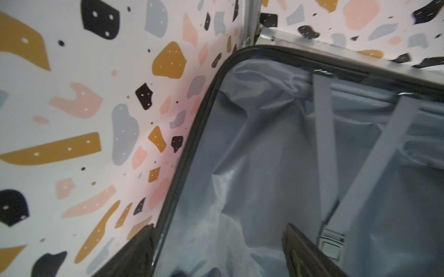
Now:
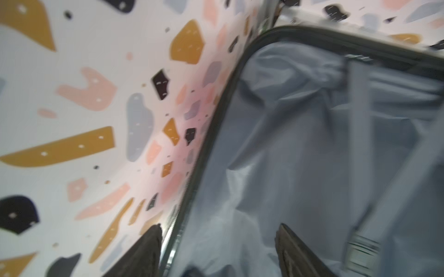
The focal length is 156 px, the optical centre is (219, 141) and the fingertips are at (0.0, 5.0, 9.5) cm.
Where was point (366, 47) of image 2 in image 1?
[323, 63]
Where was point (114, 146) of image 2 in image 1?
[100, 150]
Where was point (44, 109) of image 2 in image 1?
[38, 117]
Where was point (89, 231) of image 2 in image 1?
[76, 230]
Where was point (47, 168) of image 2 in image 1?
[38, 167]
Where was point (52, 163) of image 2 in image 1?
[43, 163]
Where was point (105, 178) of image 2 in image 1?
[91, 179]
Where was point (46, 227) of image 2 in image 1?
[35, 221]
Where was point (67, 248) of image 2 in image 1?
[53, 245]
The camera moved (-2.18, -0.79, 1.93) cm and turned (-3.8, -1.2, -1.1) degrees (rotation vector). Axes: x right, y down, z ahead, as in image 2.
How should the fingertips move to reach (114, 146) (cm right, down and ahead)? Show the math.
In image 1: (100, 150)
Lens distortion: small
Without the rotation = (100, 150) rotated by (3.8, 1.2, 1.1) degrees = (105, 137)
Disparity in x = 105 − 114 = -9 px, too small to triangulate
Depth ≈ 13.2 cm
Right of the camera = (x − centre x) × depth / focal length = (114 − 219) × 13.2 / 156 = -8.9 cm
Down from the camera = (y − centre y) × depth / focal length = (146 − 141) × 13.2 / 156 = 0.4 cm
Offset = (right, down, depth) − fingertips = (-8.9, 0.4, 13.2) − (0.0, 5.0, 9.5) = (-8.9, -4.6, 3.7) cm
Is that point where the fingertips would close? no
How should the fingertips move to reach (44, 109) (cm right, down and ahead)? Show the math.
In image 1: (38, 117)
Lens distortion: small
Without the rotation = (38, 117) rotated by (3.8, 1.2, 1.1) degrees = (44, 104)
Disparity in y = 104 − 109 = -5 px, too small to triangulate
Depth ≈ 8.3 cm
Right of the camera = (x − centre x) × depth / focal length = (44 − 219) × 8.3 / 156 = -9.3 cm
Down from the camera = (y − centre y) × depth / focal length = (109 − 141) × 8.3 / 156 = -1.7 cm
Offset = (right, down, depth) − fingertips = (-9.3, -1.7, 8.3) − (0.0, 5.0, 9.5) = (-9.3, -6.7, -1.2) cm
Is that point where the fingertips would close? no
